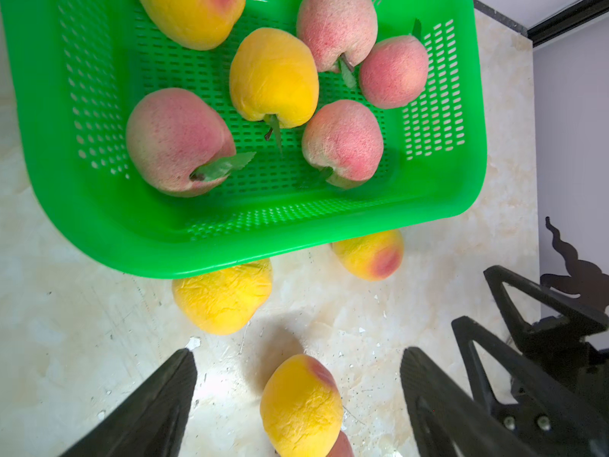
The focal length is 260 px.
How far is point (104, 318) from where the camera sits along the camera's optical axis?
0.20 m

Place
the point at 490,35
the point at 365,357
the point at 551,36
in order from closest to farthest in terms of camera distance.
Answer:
1. the point at 365,357
2. the point at 490,35
3. the point at 551,36

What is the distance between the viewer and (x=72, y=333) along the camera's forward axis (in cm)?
19.4

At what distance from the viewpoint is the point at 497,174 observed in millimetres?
472

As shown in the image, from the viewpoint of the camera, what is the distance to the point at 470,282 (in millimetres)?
432

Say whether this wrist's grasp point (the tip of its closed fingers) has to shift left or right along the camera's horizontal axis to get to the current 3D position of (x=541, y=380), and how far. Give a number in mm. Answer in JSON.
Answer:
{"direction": "right", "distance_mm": 147}

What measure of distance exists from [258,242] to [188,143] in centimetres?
7.5

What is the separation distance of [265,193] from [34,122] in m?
0.17

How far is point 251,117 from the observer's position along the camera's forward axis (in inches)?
8.81

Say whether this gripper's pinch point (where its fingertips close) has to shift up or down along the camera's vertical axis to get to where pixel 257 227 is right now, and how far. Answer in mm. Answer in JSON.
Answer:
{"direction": "up", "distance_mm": 48}

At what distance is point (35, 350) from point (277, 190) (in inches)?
8.90

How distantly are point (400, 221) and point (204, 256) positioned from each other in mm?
159

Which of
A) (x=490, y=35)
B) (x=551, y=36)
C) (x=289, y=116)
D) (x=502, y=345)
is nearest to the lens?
(x=502, y=345)

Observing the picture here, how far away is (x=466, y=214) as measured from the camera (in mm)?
427

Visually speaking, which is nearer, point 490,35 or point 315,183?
point 315,183

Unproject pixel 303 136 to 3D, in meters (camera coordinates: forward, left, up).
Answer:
(0.253, 0.002, 0.087)

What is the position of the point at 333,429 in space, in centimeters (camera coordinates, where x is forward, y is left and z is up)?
(21.9, -2.4, -15.7)

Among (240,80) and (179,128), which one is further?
(240,80)

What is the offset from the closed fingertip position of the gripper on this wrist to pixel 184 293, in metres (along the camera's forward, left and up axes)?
(0.081, 0.082, 0.005)

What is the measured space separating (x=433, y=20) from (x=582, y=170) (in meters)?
0.50

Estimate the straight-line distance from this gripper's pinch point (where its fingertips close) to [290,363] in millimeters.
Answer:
171

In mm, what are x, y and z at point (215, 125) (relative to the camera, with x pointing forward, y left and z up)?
(177, 63, 69)

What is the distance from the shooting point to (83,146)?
0.428 feet

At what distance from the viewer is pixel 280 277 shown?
0.28 metres

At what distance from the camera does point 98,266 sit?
201mm

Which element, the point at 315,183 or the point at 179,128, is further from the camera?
the point at 315,183

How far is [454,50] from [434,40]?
0.091ft
